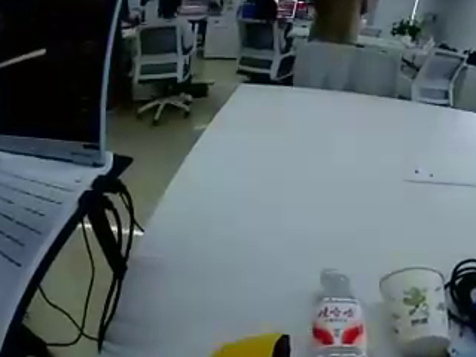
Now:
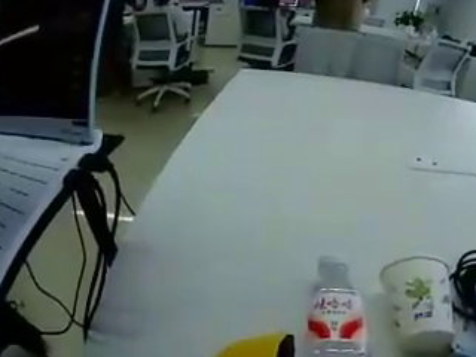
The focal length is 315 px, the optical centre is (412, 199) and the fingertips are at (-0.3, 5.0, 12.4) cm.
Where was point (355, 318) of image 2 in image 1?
[356, 326]
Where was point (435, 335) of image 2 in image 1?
[430, 340]
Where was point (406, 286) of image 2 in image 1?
[404, 295]
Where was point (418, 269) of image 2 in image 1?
[415, 279]
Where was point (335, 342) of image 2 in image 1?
[337, 348]
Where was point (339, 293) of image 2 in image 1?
[341, 303]
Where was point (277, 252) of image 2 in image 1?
[281, 264]
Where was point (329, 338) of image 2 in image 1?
[332, 344]
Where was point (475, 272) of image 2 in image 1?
[470, 281]
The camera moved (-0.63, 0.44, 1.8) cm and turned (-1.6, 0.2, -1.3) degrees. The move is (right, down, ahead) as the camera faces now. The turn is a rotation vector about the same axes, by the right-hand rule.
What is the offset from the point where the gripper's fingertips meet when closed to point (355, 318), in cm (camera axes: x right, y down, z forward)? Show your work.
Same point in image 1: (356, 326)
Lens distortion: too large to triangulate
Estimated depth ~ 23.9 cm
Right of the camera ~ -4.6 cm
Down from the camera ~ 9.6 cm
From the fingertips = (right, down, depth) - fingertips = (-4.6, 9.6, 23.9) - (-0.3, 5.0, 12.4) = (-4.3, 4.6, 11.5) cm
If I closed now, would that point be between the fingertips? no
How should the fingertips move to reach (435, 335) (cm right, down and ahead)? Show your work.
Same point in image 1: (430, 340)
Lens distortion: too large to triangulate
Estimated depth ~ 25.9 cm
Right of the camera ~ 2.0 cm
Down from the camera ~ 12.0 cm
From the fingertips = (right, down, depth) - fingertips = (2.0, 12.0, 25.9) - (-0.3, 5.0, 12.4) = (2.3, 7.0, 13.5) cm
If I closed now, would that point be between the fingertips? no
